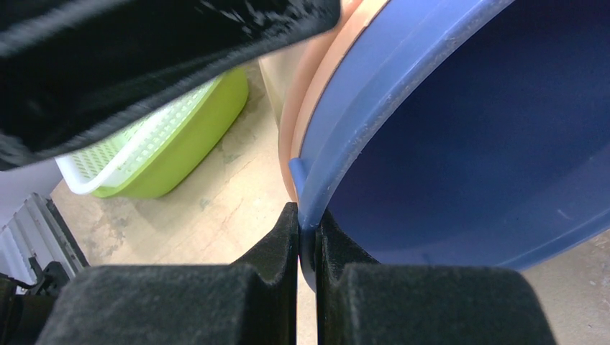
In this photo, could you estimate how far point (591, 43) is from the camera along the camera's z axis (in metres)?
0.156

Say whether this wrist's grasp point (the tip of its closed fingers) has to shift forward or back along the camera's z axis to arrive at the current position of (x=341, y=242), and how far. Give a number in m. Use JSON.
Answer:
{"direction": "back", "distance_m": 0.055}

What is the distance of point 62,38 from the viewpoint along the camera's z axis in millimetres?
62

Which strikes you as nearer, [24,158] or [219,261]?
[24,158]

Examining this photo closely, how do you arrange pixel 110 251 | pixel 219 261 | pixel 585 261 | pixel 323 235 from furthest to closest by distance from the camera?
pixel 110 251 → pixel 219 261 → pixel 585 261 → pixel 323 235

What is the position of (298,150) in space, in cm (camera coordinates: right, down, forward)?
(-0.5, -1.0, 12.5)

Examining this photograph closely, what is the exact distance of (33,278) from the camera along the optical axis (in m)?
0.480

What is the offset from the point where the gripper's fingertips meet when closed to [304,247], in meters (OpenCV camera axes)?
(-0.001, 0.009, -0.042)

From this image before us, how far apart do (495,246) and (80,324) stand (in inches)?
9.03

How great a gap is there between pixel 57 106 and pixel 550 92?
224mm

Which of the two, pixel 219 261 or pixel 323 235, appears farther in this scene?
pixel 219 261

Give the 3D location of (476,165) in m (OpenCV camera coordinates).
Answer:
(0.107, -0.007, 0.200)

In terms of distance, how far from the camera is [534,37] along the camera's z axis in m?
0.158

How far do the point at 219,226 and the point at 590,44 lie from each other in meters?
0.372

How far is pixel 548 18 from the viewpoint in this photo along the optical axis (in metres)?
0.150

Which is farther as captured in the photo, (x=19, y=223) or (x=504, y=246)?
(x=19, y=223)

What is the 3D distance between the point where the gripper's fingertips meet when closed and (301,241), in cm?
4.2

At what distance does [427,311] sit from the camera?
1.24 inches

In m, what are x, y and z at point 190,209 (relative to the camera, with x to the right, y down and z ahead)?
(-0.164, 0.045, 0.423)

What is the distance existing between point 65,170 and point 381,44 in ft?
1.419

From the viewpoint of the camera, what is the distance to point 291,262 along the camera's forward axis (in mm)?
86

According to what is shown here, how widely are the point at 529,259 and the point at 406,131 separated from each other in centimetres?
12.0

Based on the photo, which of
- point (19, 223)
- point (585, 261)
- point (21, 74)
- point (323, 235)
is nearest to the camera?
point (21, 74)

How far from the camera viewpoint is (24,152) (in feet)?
0.219

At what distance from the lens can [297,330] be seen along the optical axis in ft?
1.003

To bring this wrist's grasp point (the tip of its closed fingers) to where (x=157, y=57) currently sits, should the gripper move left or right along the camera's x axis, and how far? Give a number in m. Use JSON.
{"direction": "left", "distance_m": 0.035}

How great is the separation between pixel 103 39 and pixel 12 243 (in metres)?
0.701
